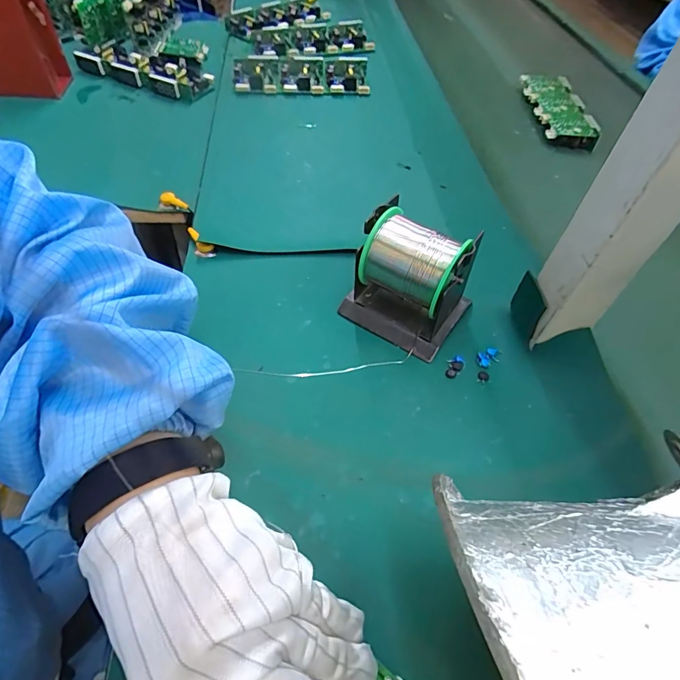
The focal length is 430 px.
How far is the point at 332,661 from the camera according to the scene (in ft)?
0.628

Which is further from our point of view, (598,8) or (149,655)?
(598,8)

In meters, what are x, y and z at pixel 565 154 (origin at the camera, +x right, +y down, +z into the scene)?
(0.293, -0.240, 0.556)

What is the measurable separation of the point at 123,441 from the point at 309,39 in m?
0.731

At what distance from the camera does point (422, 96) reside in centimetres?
60.5

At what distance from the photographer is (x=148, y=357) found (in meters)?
0.210

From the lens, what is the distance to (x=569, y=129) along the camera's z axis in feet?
1.871

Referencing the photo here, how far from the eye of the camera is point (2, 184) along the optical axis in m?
0.240

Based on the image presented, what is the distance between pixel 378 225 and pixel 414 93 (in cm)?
38.6

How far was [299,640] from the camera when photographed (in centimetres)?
17.8

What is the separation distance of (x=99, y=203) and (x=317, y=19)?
25.88 inches

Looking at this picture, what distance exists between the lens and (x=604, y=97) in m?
0.610

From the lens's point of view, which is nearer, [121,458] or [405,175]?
[121,458]

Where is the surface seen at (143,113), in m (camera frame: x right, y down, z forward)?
(-0.281, -0.323, 0.617)

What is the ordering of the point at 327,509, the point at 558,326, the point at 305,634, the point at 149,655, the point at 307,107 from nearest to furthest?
the point at 149,655 → the point at 305,634 → the point at 327,509 → the point at 558,326 → the point at 307,107

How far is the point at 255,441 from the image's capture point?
0.986ft

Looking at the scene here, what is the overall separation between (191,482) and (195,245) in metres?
0.280

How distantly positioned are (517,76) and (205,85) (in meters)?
0.482

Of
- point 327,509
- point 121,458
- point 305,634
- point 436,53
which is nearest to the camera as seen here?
point 305,634

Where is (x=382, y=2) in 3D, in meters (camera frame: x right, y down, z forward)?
(0.081, -0.646, 0.825)

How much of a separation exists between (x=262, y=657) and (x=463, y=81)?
2.832 ft

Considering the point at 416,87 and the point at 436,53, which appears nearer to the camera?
the point at 416,87

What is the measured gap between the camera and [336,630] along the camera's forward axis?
199mm
